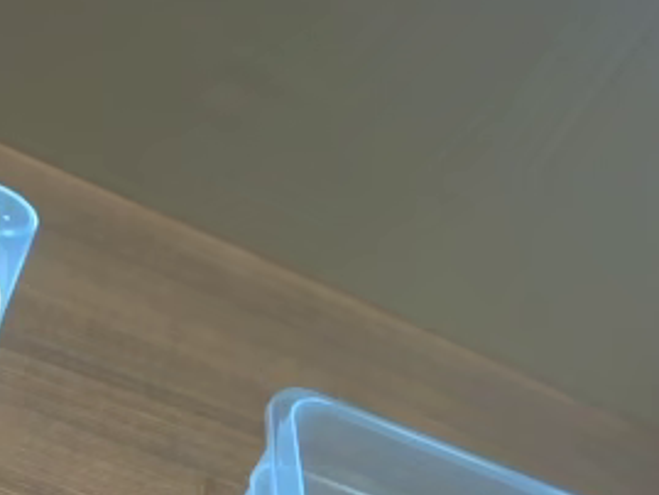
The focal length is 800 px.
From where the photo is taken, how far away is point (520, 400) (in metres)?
0.655

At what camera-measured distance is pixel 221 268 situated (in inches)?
22.85

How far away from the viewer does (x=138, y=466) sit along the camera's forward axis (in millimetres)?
354

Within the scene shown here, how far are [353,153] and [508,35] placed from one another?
128 millimetres

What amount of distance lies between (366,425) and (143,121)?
0.360 meters

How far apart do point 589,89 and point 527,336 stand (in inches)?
8.11

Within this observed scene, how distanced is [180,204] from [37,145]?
4.52 inches

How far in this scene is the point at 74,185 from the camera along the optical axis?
1.868 feet

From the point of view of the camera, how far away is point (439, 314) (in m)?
0.673

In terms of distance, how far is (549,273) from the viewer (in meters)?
0.667

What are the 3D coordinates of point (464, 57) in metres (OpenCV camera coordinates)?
(0.088, -0.129, 0.579)

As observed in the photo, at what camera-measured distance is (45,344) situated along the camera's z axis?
1.292 feet

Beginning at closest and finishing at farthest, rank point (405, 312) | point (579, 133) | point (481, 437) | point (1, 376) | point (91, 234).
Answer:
point (1, 376), point (91, 234), point (481, 437), point (579, 133), point (405, 312)

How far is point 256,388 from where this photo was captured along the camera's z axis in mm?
468

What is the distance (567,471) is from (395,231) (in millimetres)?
212

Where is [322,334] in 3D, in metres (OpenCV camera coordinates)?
(-0.008, 0.062, 0.574)

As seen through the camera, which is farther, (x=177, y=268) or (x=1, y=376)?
(x=177, y=268)

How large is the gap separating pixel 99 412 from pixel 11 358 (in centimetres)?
5.1

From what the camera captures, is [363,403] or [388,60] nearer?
[363,403]

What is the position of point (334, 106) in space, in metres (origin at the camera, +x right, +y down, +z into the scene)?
(0.000, -0.099, 0.583)

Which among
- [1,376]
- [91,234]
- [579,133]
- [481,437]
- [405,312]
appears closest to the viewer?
[1,376]

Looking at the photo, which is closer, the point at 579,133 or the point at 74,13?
the point at 74,13

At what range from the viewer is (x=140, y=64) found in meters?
0.551
